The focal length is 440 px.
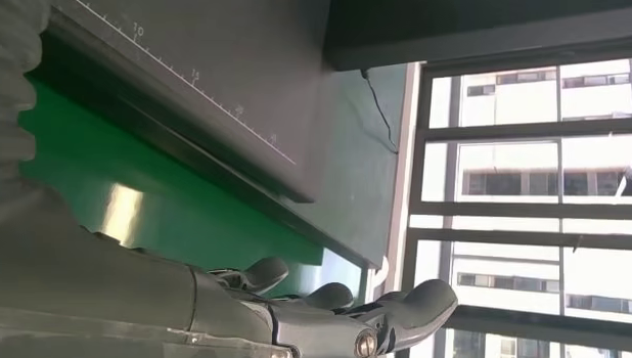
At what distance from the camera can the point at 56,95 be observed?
0.286 metres

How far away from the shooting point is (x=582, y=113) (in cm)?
266.6

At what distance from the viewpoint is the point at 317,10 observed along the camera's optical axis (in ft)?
1.364

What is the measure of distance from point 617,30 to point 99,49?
0.366 m

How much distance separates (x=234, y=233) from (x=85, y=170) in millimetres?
161

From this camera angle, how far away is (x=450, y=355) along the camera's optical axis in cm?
248.4

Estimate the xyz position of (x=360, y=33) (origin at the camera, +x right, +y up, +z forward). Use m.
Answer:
(0.042, 0.137, 0.412)

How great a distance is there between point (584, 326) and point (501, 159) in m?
1.065

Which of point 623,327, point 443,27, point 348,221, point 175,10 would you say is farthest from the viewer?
point 623,327

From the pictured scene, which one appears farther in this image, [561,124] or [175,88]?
[561,124]

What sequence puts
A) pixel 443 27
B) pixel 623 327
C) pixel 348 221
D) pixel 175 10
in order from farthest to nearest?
pixel 623 327 → pixel 348 221 → pixel 443 27 → pixel 175 10

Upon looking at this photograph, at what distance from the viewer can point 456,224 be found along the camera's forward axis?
8.766 ft

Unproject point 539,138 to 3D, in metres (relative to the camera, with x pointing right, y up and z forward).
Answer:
(1.408, 0.254, 2.697)

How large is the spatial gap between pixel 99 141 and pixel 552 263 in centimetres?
267.4

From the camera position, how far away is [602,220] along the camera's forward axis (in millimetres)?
2452

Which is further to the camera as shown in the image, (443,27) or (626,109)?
(626,109)

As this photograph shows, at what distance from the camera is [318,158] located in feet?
1.367

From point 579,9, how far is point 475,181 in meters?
2.558

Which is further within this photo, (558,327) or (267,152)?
(558,327)

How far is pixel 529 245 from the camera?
8.262 feet

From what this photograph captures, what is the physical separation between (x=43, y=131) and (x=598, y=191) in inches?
113.65

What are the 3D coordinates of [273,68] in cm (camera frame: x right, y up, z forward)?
(-3.3, 8.9, 35.6)

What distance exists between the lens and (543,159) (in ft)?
8.714
